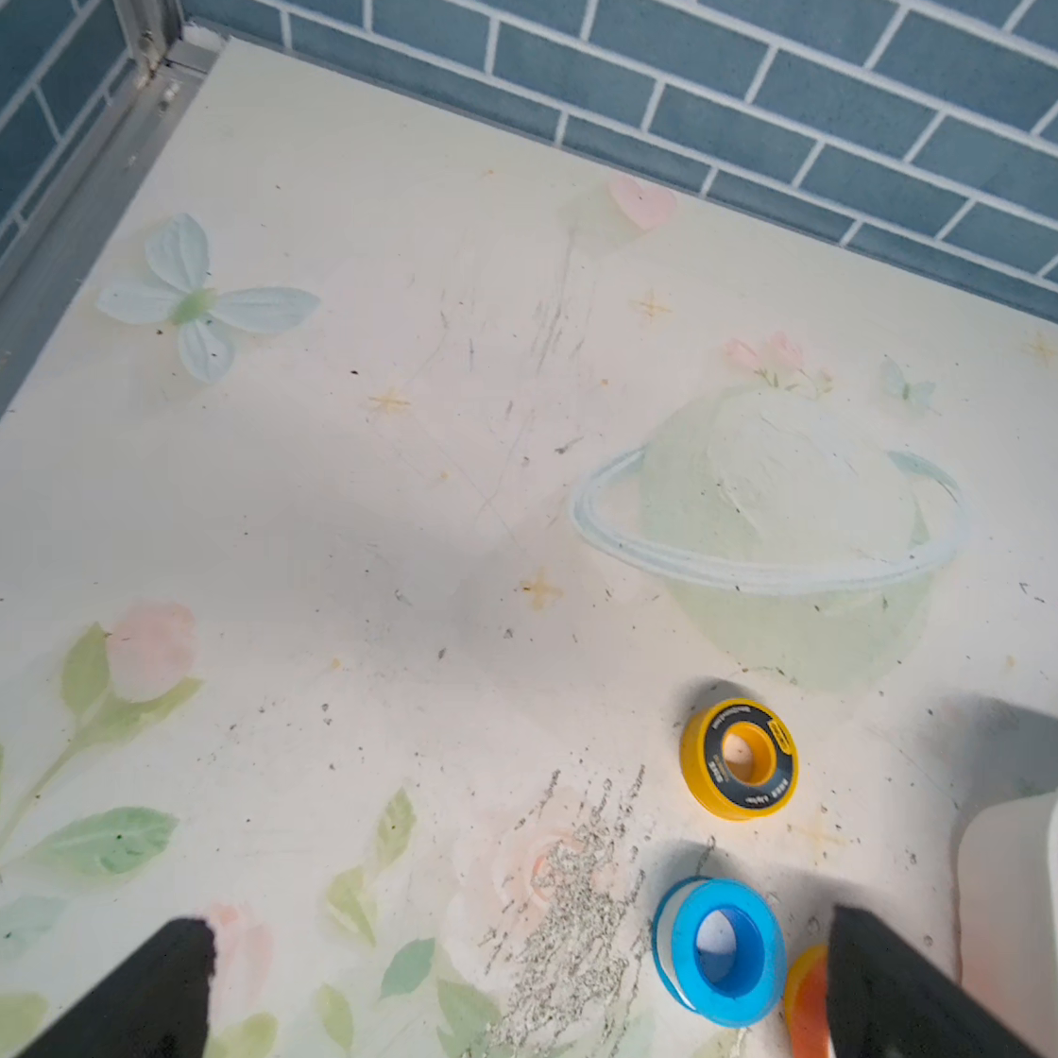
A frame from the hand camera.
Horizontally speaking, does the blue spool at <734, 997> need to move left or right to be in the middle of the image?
left
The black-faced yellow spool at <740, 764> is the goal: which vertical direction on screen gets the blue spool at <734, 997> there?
up
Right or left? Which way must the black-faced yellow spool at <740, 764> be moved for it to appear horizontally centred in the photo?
left
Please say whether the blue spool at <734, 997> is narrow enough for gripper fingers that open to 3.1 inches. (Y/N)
Y
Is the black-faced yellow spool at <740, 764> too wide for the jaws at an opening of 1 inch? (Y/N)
Y
